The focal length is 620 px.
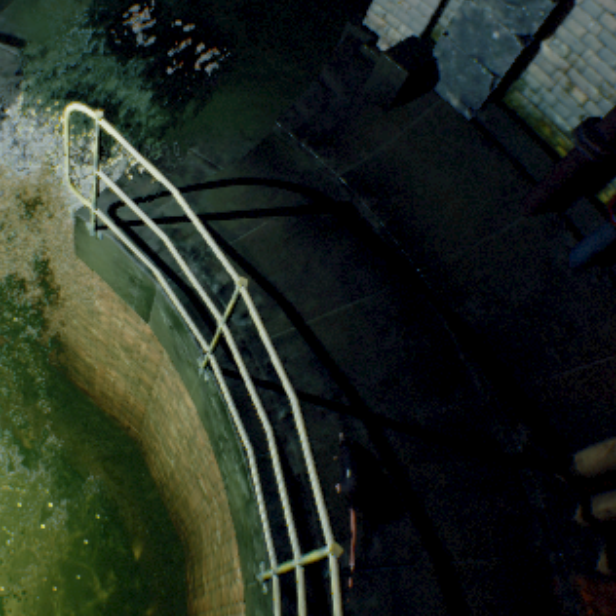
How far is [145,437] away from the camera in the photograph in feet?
27.6

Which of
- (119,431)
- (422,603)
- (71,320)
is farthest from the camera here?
(119,431)

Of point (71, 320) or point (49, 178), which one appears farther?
point (71, 320)

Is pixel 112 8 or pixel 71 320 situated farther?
pixel 71 320

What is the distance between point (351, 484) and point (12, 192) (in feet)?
12.8

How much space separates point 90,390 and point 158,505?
1990mm

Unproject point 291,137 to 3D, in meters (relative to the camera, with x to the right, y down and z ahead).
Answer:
(-0.19, -1.59, 5.70)

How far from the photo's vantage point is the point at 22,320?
787 centimetres

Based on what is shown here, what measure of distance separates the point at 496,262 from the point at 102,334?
14.0 ft

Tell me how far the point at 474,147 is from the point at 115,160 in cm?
328

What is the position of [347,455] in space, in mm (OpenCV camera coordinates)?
(225, 969, 4350)

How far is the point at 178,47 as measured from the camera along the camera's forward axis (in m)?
6.21

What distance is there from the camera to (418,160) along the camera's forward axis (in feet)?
19.3

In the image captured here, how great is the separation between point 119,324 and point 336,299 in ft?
8.63

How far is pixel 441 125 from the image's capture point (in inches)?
235

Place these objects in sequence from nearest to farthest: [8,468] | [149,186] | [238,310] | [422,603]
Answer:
[422,603] < [238,310] < [149,186] < [8,468]

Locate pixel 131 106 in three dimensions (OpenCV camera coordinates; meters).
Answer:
(-1.71, -1.94, 5.66)

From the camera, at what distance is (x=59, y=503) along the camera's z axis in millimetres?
13434

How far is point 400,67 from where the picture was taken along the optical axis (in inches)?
221

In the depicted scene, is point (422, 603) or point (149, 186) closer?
point (422, 603)

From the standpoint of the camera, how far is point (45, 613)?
42.2 ft

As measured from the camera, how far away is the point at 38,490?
13412mm

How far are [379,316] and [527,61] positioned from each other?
8.26ft
